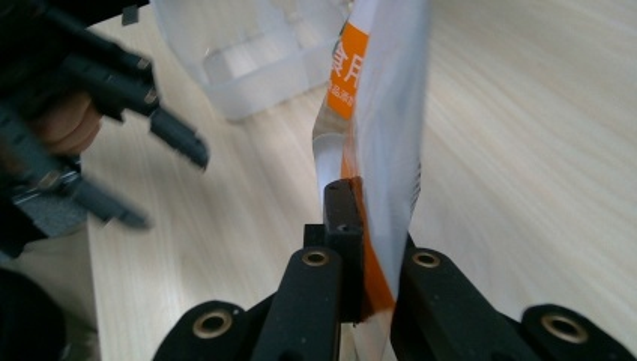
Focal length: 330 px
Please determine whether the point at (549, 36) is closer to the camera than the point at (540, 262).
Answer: No.
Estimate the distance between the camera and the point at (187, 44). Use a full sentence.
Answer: The distance between the lens and the point at (187, 44) is 14 inches.
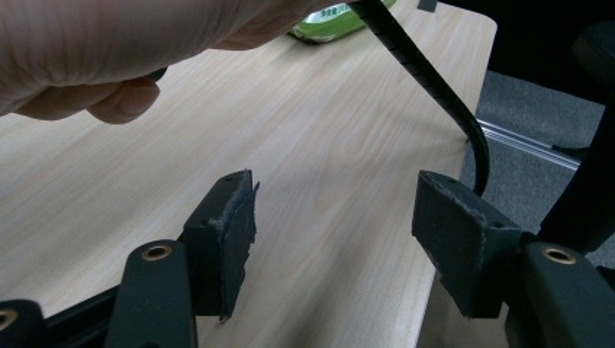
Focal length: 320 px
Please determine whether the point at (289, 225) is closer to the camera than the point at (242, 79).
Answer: Yes.
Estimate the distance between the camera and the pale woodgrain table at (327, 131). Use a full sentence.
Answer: The distance between the lens and the pale woodgrain table at (327, 131) is 9 inches.
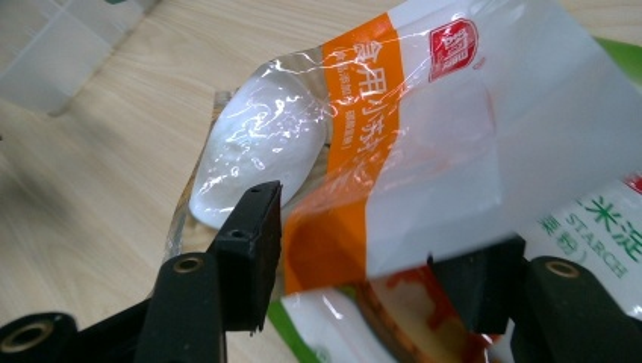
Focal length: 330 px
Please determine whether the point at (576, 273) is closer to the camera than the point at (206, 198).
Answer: Yes.
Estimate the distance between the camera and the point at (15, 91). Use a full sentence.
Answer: The distance between the lens and the point at (15, 91) is 10 inches.
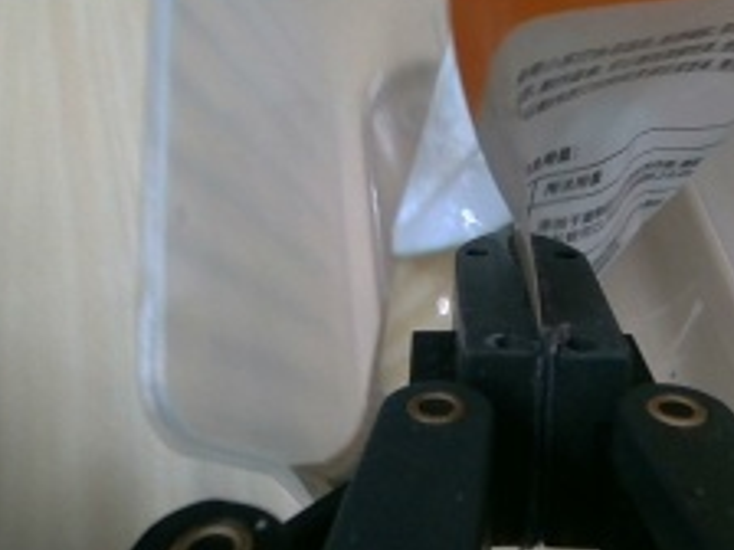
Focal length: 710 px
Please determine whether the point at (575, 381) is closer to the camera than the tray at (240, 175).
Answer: Yes.
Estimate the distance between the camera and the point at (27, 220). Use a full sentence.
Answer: The distance between the lens and the point at (27, 220) is 9 inches.
